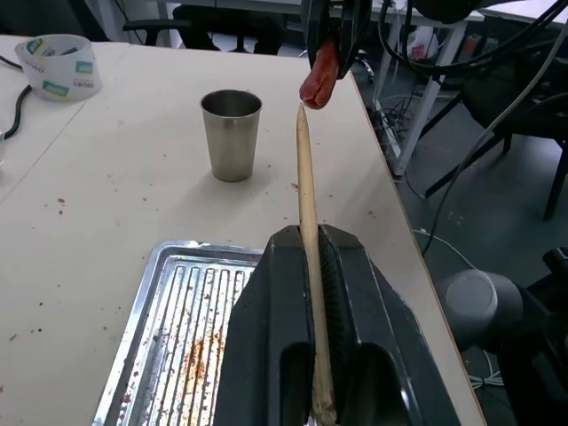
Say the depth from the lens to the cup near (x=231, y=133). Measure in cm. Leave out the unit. 34.3
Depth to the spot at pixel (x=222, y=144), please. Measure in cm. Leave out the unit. 35.3
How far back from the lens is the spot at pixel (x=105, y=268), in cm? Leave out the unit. 28.6
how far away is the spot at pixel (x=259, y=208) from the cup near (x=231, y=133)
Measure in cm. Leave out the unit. 7.9
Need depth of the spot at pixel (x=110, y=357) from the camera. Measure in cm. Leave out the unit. 23.3
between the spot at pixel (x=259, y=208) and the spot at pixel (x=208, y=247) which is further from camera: spot at pixel (x=259, y=208)
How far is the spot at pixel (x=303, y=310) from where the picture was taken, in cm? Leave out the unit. 6.2
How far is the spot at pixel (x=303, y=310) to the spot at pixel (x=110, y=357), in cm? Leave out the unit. 22.3
